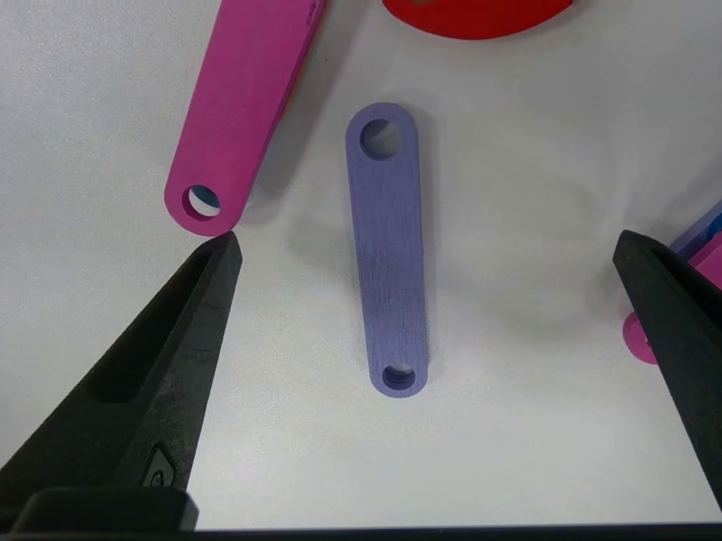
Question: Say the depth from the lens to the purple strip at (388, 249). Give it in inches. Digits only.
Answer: 5.2

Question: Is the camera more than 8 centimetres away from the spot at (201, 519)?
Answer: Yes

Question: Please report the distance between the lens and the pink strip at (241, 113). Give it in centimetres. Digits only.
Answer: 11.6

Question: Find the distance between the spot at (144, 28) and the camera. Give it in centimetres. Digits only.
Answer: 12.0

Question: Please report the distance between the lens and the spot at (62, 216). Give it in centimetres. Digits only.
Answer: 14.5

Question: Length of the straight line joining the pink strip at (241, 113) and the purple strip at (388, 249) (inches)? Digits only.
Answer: 2.0

